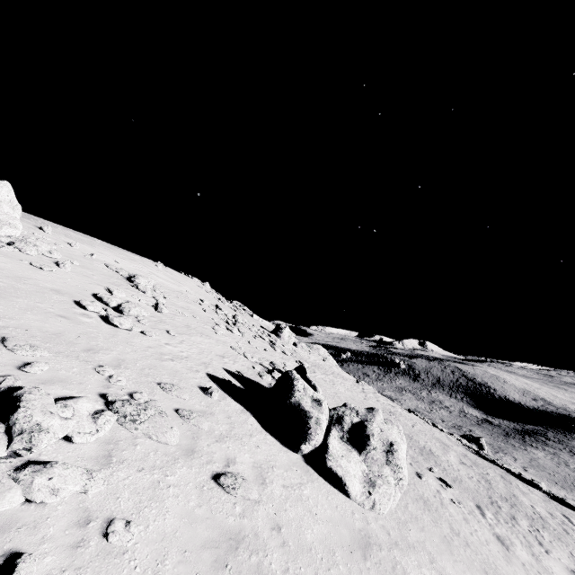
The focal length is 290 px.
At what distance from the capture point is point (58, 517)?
4.90m

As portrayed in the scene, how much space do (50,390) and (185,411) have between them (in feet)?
12.1

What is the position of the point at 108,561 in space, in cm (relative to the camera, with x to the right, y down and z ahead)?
(-292, 445, 468)

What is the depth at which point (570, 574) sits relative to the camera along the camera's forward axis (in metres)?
11.7

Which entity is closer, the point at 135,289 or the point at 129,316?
the point at 129,316

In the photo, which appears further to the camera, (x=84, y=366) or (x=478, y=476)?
(x=478, y=476)

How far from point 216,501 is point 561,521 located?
21.1 m

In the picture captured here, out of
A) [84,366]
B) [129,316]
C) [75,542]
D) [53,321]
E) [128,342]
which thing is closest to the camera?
[75,542]

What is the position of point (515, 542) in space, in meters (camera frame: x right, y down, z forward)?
(9.89, 11.06, 12.48)

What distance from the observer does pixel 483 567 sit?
31.5 ft

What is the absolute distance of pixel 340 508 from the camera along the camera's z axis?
880cm

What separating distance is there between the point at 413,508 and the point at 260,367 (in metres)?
11.1

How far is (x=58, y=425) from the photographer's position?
6.07 metres

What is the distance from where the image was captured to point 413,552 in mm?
8523

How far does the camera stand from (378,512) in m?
9.58

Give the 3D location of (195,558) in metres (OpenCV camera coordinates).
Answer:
(-1.73, 5.09, 5.40)

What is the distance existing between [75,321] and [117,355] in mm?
2490

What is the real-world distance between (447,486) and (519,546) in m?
3.18

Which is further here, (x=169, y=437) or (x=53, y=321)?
(x=53, y=321)

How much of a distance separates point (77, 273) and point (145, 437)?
1280 cm

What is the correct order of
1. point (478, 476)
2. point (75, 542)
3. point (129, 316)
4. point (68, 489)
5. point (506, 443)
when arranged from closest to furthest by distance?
point (75, 542), point (68, 489), point (129, 316), point (478, 476), point (506, 443)

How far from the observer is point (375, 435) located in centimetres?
1166

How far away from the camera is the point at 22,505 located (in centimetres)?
480
